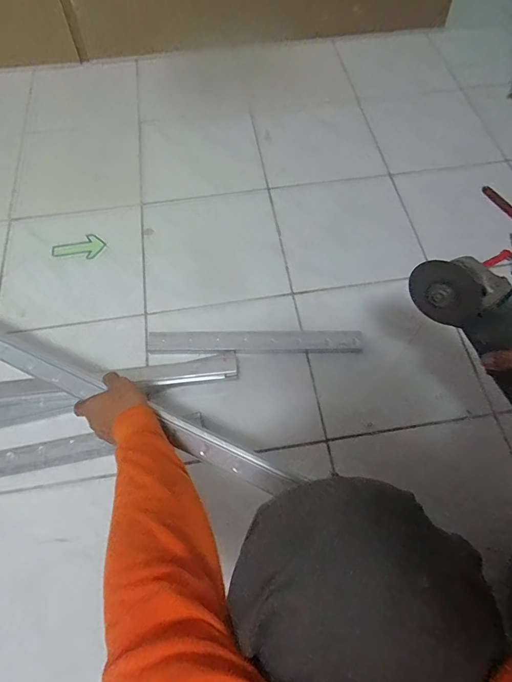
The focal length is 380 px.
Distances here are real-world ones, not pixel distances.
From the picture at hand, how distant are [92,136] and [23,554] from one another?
1.107m

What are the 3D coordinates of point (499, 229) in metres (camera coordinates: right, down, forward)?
(0.510, -0.234, 0.795)

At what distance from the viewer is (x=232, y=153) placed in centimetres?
108.0

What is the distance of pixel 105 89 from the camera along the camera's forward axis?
1082mm

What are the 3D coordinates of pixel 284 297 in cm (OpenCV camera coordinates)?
(5.6, -8.5, 74.9)

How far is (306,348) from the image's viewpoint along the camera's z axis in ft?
2.292

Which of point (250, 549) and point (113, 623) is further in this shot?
point (113, 623)

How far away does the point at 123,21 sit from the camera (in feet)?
3.351

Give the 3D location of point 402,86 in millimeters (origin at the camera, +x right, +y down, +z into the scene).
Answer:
(414, -722, 1075)

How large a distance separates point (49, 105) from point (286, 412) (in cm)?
109.3

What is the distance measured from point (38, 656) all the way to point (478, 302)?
29.54 inches

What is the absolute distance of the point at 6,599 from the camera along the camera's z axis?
562 mm

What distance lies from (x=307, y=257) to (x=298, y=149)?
0.328 m

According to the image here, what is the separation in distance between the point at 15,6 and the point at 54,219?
686 mm

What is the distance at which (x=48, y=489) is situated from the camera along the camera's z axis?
0.621 m

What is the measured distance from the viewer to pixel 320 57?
1115 mm

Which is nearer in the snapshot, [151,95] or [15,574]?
[15,574]

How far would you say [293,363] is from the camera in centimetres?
69.6

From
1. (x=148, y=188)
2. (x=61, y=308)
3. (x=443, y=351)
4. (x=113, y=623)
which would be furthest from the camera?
(x=148, y=188)

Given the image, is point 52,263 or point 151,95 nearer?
point 52,263

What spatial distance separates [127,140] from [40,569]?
3.703ft

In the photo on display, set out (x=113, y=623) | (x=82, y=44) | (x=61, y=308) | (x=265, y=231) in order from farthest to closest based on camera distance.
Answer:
(x=82, y=44) > (x=265, y=231) > (x=61, y=308) > (x=113, y=623)

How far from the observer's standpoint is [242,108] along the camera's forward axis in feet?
3.315
